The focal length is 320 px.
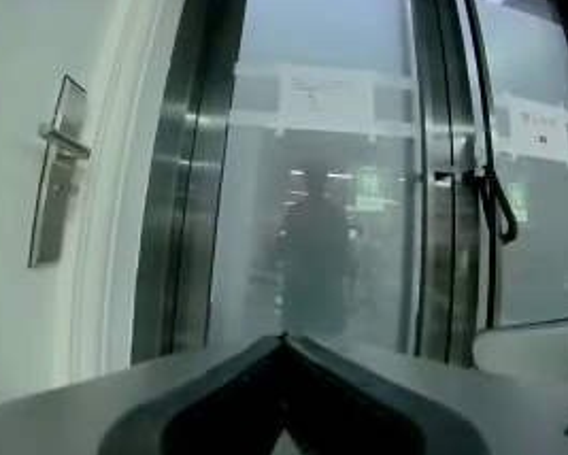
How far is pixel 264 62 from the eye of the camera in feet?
3.29

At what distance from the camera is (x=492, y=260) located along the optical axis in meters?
0.94

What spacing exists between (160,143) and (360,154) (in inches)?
24.64

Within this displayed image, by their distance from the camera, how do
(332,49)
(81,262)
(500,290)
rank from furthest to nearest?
(332,49), (500,290), (81,262)

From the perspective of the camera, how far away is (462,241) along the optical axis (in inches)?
38.85

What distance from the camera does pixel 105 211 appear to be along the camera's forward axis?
0.60 m

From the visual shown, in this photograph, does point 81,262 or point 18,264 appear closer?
point 18,264

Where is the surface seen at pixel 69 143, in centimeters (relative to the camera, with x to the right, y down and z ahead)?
(-33.2, -12.2, 42.6)

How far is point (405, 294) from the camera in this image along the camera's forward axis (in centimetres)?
99.3

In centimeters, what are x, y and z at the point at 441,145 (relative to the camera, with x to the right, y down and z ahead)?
(53.3, -26.5, 99.6)

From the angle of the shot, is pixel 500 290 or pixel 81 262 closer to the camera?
pixel 81 262

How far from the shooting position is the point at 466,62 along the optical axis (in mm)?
1015

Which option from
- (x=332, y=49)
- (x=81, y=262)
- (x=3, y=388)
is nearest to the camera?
(x=3, y=388)

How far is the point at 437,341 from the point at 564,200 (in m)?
0.76

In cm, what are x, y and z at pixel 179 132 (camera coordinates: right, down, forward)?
(-32.4, -28.9, 93.1)

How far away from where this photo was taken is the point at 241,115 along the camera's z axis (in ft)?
3.26

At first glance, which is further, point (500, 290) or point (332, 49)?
point (332, 49)

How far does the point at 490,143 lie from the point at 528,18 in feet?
2.58

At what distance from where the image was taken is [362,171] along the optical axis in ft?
3.28

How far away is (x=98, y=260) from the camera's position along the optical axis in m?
0.60

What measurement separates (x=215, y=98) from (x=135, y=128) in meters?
0.38

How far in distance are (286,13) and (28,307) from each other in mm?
1170

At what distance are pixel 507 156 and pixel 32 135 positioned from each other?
136.5cm
